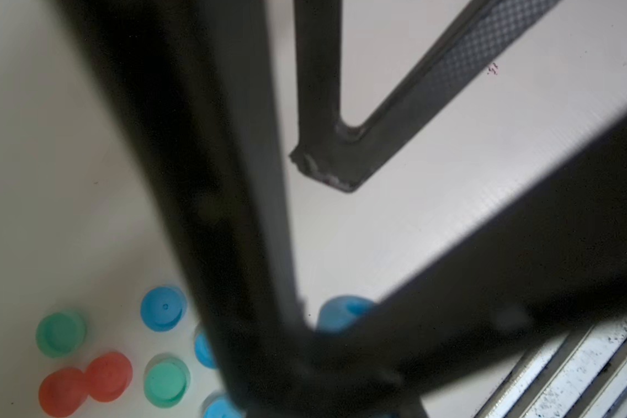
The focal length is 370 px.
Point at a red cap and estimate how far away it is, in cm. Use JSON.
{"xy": [108, 375], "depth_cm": 23.3}
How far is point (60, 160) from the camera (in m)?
0.238
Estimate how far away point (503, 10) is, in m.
0.079
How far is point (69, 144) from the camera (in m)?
0.239
